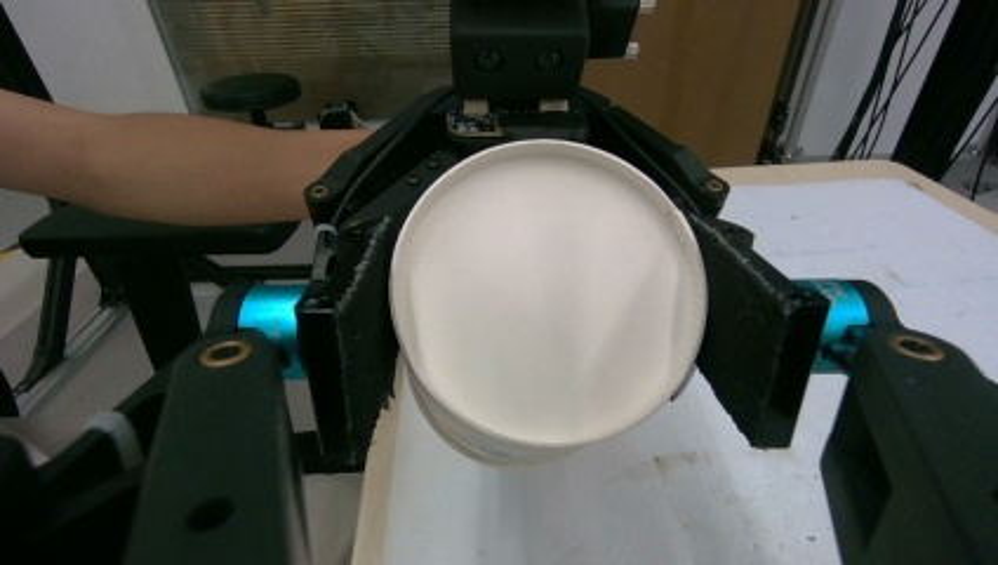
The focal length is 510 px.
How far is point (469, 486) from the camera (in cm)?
26.3
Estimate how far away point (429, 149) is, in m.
0.183
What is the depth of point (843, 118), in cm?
178.1
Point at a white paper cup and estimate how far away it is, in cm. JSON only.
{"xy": [549, 288], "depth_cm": 9.2}
